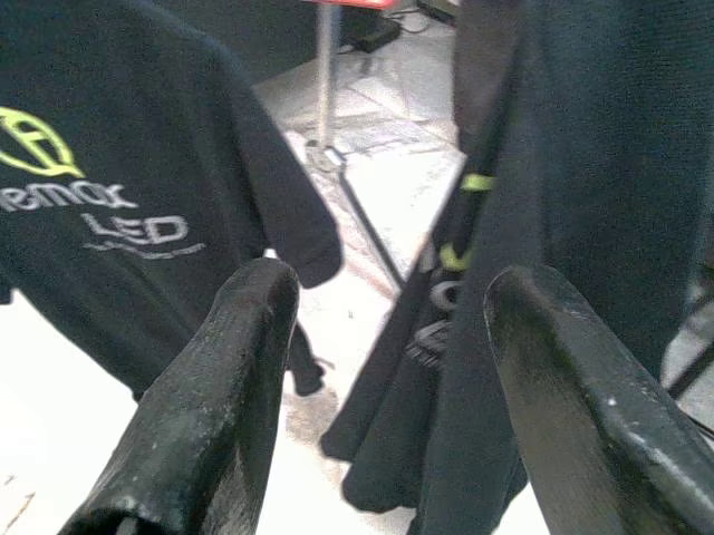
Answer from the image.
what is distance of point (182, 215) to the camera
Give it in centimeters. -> About 36.8cm from the camera.
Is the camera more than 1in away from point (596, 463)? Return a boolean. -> True
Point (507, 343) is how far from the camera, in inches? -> 3.7in, roughly.
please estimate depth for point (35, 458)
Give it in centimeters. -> About 77.5cm.
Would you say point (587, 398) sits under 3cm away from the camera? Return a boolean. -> False
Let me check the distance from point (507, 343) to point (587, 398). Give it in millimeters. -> 31mm
